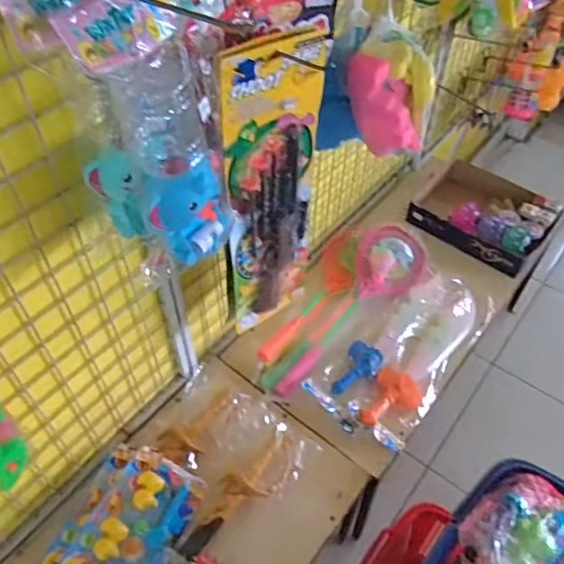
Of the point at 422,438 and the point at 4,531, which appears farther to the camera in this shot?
the point at 422,438

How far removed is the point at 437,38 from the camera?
125.0 cm

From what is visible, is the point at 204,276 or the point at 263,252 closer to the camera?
the point at 263,252

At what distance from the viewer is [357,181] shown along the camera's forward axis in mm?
1322

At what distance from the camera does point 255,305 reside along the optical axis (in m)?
0.930

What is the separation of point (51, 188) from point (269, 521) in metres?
0.649

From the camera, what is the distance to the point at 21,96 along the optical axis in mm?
540

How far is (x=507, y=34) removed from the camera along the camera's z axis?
1728 millimetres

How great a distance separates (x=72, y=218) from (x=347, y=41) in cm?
46.0

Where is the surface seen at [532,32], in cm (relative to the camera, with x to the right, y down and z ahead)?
(79.4, -78.9, 174.0)

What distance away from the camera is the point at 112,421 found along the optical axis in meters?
0.983

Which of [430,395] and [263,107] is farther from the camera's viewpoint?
[430,395]

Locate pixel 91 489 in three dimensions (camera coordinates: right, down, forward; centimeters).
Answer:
(-32.9, 35.8, 94.7)

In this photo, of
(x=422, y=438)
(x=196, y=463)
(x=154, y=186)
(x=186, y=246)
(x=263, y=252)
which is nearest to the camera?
(x=154, y=186)

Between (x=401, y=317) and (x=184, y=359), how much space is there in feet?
1.559

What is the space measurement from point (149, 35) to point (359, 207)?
99.6 centimetres

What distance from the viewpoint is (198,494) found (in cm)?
93.2

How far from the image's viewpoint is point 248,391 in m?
1.072

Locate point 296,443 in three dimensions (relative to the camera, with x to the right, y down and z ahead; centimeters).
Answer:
(2.6, 29.5, 100.6)

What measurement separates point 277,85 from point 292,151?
0.337 ft

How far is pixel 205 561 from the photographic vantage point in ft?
2.901

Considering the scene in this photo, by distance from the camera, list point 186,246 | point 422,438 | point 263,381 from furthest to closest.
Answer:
point 422,438 → point 263,381 → point 186,246

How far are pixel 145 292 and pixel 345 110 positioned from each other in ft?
1.400
